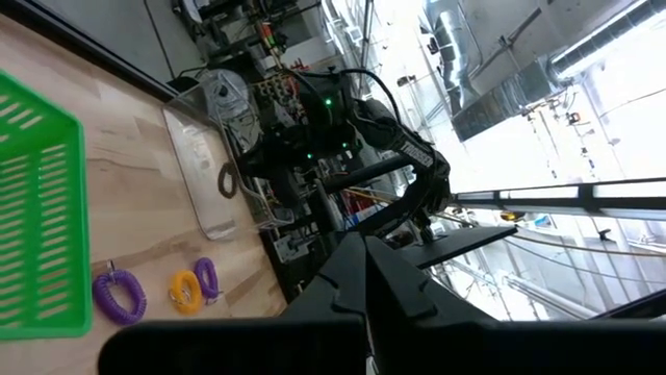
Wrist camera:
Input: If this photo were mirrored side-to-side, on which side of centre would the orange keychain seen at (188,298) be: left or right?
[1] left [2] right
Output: 2
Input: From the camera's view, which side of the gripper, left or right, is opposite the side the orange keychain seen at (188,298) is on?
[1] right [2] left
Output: 1
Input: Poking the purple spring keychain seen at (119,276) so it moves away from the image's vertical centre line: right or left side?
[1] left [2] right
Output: 2
